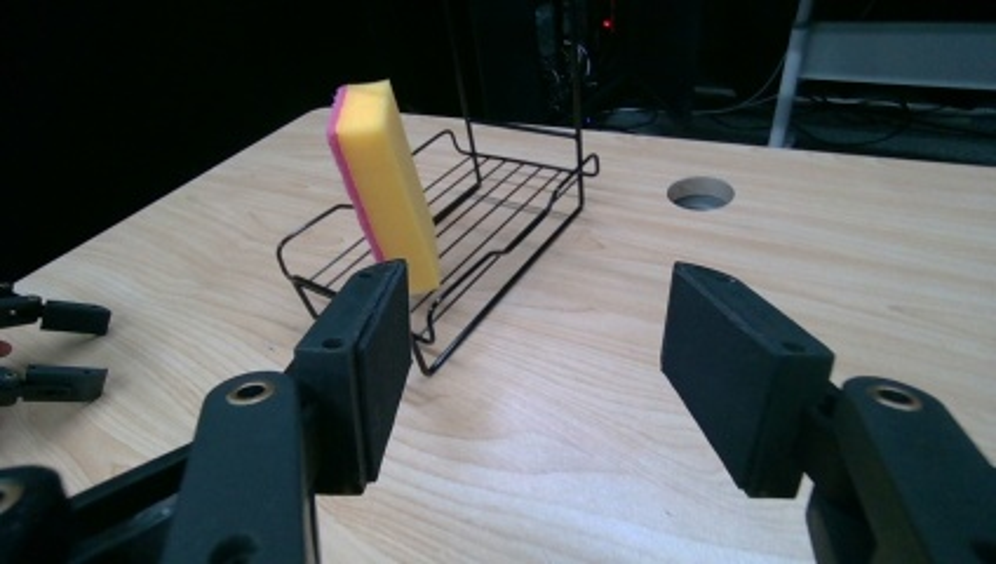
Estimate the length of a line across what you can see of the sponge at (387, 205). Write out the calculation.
Physical size: about 12.3 cm
Edges: (351, 86), (414, 292)
Size in the image = sqrt((414 - 351)^2 + (292 - 86)^2) = 215 px
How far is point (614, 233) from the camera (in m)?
0.38
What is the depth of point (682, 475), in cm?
23.5
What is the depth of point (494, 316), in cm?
33.7
